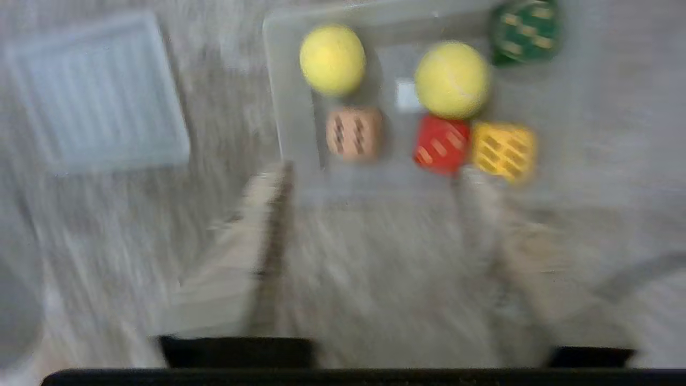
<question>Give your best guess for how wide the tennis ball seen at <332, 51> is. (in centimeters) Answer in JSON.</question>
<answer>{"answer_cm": 6.1}</answer>
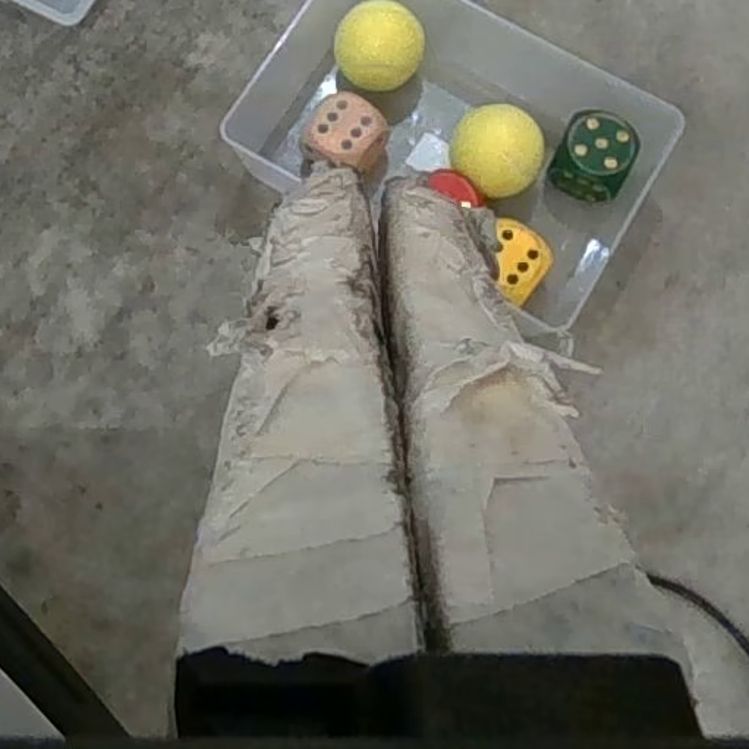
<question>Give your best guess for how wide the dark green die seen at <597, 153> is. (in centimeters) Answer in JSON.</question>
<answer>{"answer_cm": 4.9}</answer>
